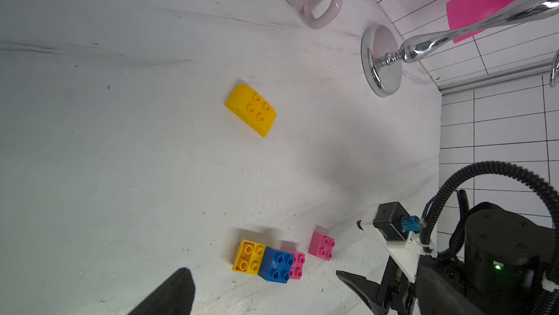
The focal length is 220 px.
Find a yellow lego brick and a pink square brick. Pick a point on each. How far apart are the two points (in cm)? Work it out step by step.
Yellow lego brick: pixel (246, 103), depth ≈ 27.0 cm
Pink square brick: pixel (299, 257), depth ≈ 31.0 cm
Gap in the image plane ≈ 20.1 cm
Depth gap = 31.0 - 27.0 = 4.0 cm
Total distance = sqrt(gap in the image plane^2 + depth gap^2) = sqrt(20.1^2 + 4.0^2) = 20.5 cm
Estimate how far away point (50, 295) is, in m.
0.169
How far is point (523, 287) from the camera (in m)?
0.188
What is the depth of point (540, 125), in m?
0.628
